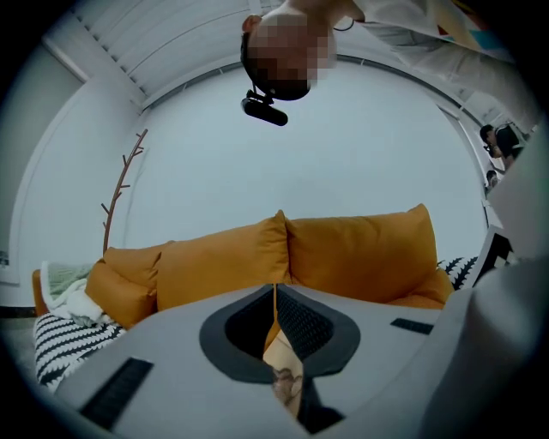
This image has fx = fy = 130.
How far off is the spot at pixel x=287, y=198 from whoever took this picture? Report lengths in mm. Around 571 mm
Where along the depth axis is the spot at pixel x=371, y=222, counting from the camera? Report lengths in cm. Around 29 cm
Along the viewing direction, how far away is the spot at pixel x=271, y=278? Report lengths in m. Around 0.24 m
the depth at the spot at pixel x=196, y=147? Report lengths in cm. Around 74 cm
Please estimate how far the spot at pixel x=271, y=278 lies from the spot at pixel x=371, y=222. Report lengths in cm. Around 28 cm
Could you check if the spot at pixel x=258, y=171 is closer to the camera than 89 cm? Yes
